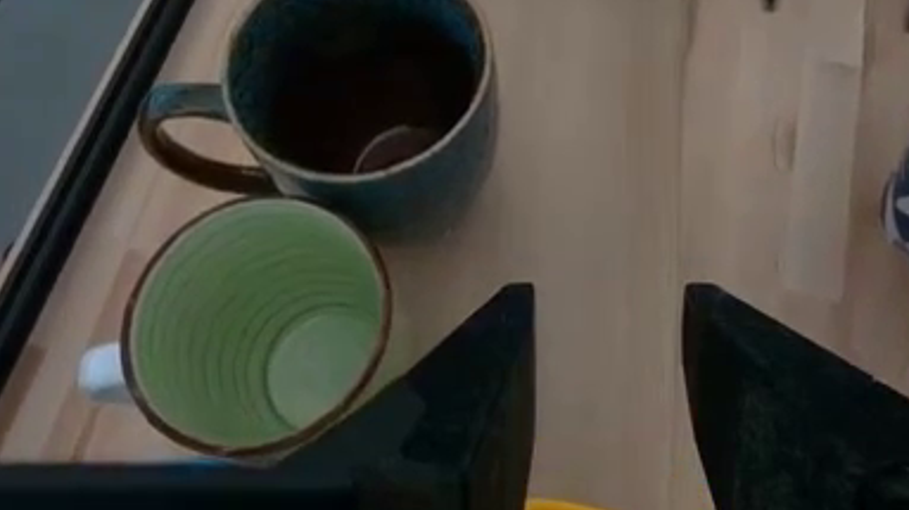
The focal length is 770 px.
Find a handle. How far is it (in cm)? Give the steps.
Position in the image: (100, 371)
Edge pixels: (95, 346), (107, 402)
Apparent span = sqrt((107 - 95)^2 + (402 - 346)^2) = 57 px
Actual span: about 2.0 cm
Depth = focal length * actual span / apparent span = 770 * 2.0 / 57 = 27.0 cm
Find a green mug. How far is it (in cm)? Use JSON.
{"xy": [243, 359], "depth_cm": 28.3}
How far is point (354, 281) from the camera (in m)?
0.28
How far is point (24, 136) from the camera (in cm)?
145.4
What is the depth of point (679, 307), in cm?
36.1
